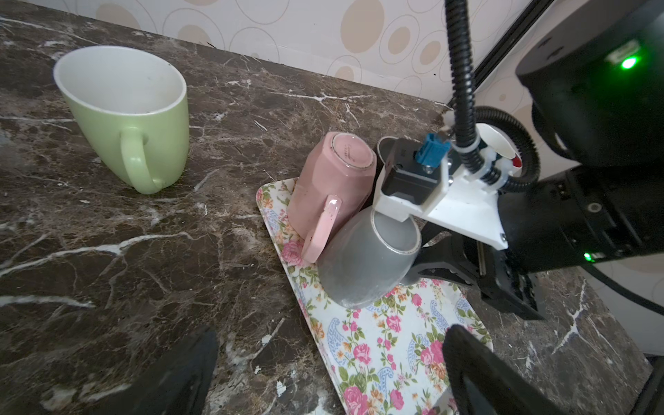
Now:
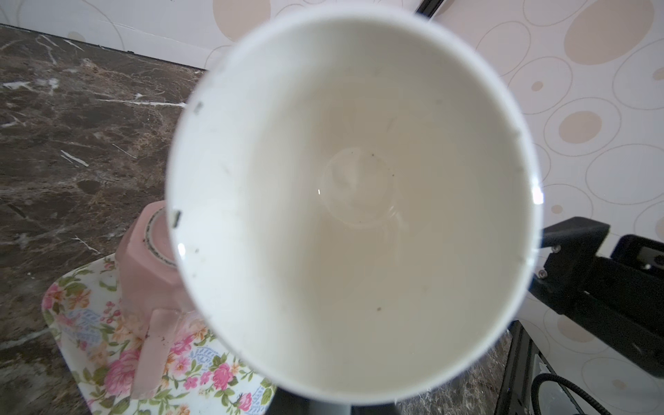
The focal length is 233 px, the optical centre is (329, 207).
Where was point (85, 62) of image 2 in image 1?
[262, 70]
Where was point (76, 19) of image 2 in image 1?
[257, 44]
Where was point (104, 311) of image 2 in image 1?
[280, 213]
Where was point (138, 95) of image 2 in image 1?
[290, 90]
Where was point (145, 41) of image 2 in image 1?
[292, 56]
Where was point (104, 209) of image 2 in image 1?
[276, 156]
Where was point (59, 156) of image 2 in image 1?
[253, 123]
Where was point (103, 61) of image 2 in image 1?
[271, 69]
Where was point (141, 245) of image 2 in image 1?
[330, 150]
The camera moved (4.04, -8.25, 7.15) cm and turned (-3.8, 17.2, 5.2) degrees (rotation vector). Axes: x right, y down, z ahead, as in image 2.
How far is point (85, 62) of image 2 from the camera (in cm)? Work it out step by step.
Same point in image 1: (262, 70)
Lens distortion: small, but non-square pixels can throw off triangulation
Depth by eye ~ 30.4 cm
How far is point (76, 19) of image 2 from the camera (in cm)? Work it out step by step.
Same point in image 1: (257, 44)
Lens distortion: small, but non-square pixels can throw off triangulation
Depth by eye ~ 32.4 cm
